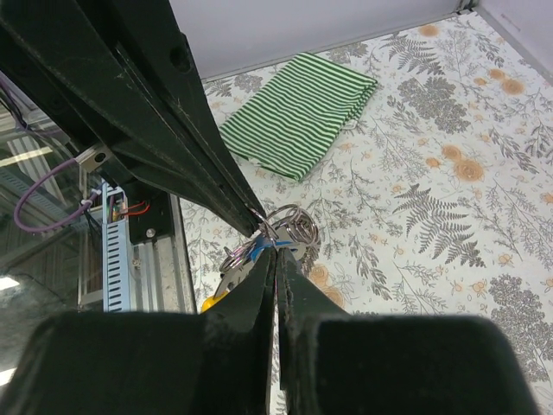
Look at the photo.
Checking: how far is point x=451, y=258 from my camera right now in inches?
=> About 18.8 inches
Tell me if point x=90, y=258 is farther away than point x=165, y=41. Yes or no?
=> Yes
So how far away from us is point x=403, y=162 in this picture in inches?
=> About 22.1 inches
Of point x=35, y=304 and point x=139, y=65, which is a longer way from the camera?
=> Point x=35, y=304
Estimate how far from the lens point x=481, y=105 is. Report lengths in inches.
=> About 23.8 inches
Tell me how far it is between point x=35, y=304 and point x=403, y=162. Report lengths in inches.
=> About 24.3 inches
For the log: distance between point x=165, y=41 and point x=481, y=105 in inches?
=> About 25.2 inches
